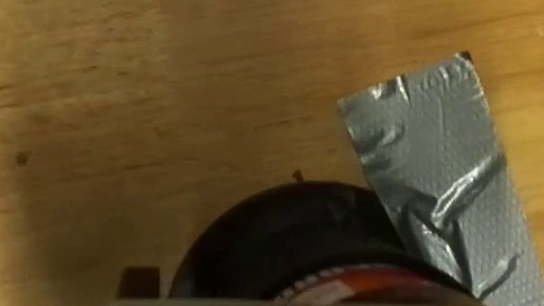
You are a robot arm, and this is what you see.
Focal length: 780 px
<question>Checking: how far is the surface at <53, 168> from my camera right now?
a) 22.7 inches
b) 34.4 inches
c) 9.8 inches
d) 14.9 inches</question>
<answer>c) 9.8 inches</answer>
<question>How far from the surface at <164, 14> is the surface at <53, 168>?
a) 3.6 inches
b) 2.4 inches
c) 1.7 inches</question>
<answer>b) 2.4 inches</answer>
<question>Estimate the distance between the camera and the surface at <164, 14>.
a) 9.9 inches
b) 21.7 inches
c) 4.5 inches
d) 47.7 inches</question>
<answer>a) 9.9 inches</answer>
<question>Depth of the surface at <354, 133> from the viewer?
a) 10.3 inches
b) 35.7 inches
c) 66.5 inches
d) 19.1 inches</question>
<answer>a) 10.3 inches</answer>
